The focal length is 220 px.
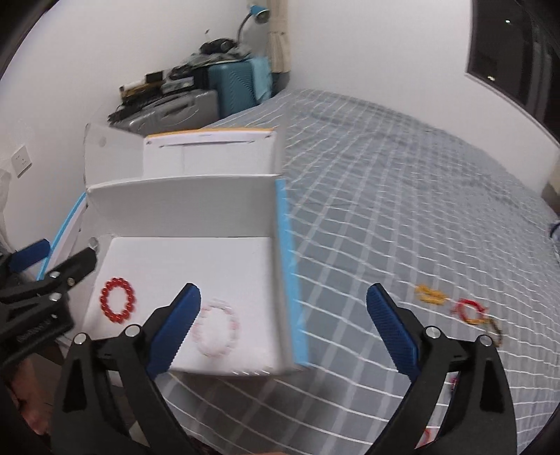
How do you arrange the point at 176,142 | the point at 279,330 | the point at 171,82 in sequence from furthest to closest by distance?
the point at 171,82 > the point at 176,142 > the point at 279,330

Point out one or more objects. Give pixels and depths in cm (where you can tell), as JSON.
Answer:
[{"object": "red cord bracelet", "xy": [471, 312]}, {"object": "yellow bead bracelet", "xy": [431, 294]}, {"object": "grey checked bedspread", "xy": [403, 210], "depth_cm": 44.7}, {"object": "pale pink bead bracelet", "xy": [217, 327]}]

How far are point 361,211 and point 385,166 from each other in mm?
291

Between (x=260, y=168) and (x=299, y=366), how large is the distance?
1.434ft

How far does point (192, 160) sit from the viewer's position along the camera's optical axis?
46.5cm

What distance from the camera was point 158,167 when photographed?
0.455 meters

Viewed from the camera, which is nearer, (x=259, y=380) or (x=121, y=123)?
(x=259, y=380)

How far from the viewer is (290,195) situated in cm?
44.4

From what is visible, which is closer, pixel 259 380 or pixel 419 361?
pixel 419 361

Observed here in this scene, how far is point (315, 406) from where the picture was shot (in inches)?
7.09

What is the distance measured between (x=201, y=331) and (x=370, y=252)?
28.7 cm

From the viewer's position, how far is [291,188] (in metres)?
0.462

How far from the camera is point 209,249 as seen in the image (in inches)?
13.10

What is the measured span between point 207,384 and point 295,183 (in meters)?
0.417

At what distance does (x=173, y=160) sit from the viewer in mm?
457

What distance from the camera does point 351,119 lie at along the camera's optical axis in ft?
2.681

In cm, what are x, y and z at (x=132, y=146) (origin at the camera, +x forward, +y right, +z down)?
(38.1, -35.9, -19.1)

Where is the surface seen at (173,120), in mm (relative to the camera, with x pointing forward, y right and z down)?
(649, -420, -398)
